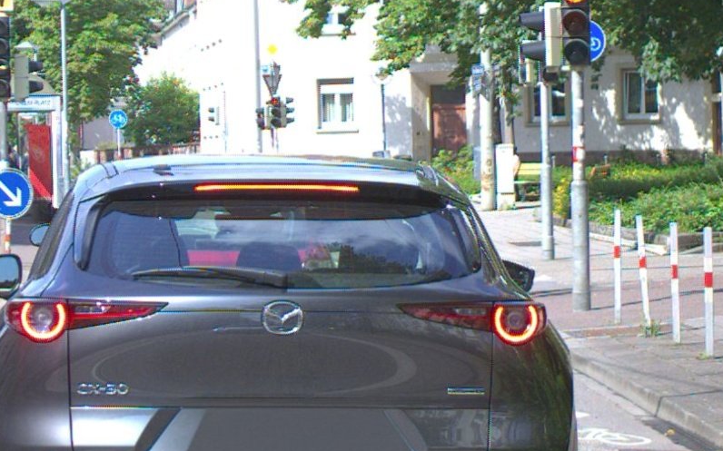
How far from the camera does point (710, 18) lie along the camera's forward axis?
165ft

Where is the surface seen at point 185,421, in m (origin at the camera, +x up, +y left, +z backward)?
(-0.54, 0.49, -8.66)

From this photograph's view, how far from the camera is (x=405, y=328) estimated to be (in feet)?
28.5

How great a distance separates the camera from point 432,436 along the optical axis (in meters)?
8.60

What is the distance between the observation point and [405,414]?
868 centimetres

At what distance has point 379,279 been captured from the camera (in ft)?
30.9

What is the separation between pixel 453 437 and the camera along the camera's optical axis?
869 centimetres

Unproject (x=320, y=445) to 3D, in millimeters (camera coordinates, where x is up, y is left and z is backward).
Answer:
(-616, 117, -8773)

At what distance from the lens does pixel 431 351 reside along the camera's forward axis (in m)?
8.66

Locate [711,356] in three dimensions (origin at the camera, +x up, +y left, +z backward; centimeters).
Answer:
(-91, -245, -2193)

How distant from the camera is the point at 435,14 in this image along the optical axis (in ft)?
253

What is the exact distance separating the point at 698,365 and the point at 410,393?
12.9 metres

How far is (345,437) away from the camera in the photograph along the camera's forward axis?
8751 millimetres
